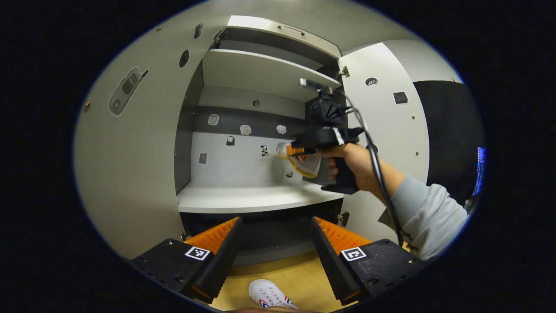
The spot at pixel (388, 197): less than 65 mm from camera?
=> Nope.
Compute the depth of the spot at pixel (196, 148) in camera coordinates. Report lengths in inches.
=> Somewhere near 17.6 in.
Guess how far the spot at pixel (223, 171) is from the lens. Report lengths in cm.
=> 50.4 cm.
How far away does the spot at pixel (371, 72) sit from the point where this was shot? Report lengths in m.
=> Maybe 0.276 m.
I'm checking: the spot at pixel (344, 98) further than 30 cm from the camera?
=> Yep.
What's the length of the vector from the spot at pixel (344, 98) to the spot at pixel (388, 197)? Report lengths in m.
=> Estimated: 0.405 m.
